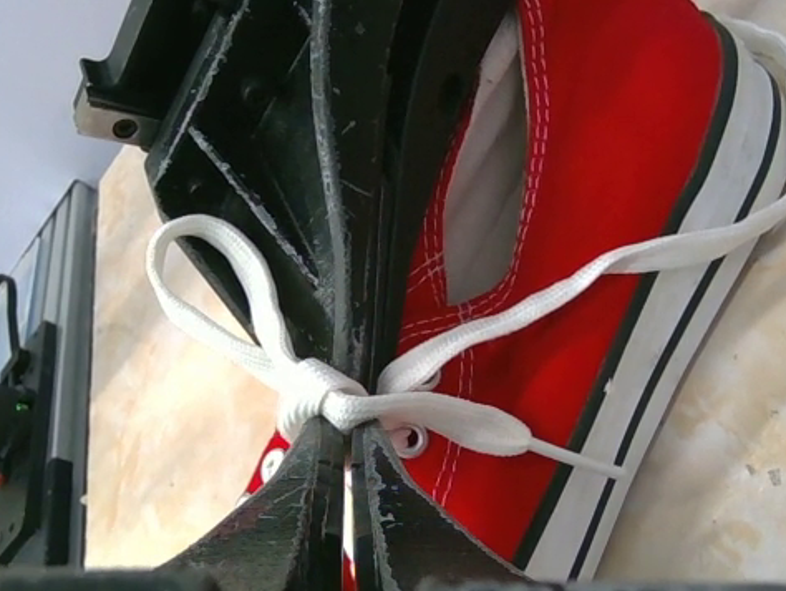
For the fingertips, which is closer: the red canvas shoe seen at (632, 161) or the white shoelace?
The white shoelace

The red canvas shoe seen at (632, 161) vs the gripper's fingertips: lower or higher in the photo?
Higher

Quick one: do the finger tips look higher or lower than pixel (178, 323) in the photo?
Lower

